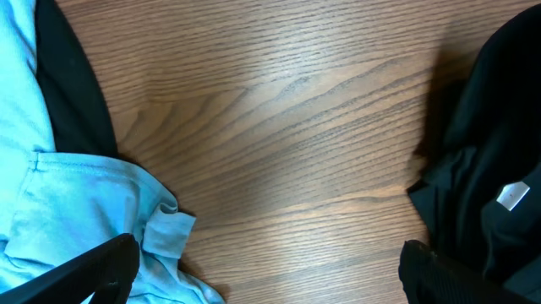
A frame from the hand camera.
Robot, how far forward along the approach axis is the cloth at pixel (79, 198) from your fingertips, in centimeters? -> 11.1 cm.
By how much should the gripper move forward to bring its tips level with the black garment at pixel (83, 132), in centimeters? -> 13.7 cm.
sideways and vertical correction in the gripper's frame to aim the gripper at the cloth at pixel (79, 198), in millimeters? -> 155 mm to the left / 58 mm down.
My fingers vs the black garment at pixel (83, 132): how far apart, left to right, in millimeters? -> 154 mm to the left.
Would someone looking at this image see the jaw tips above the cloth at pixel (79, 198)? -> No.
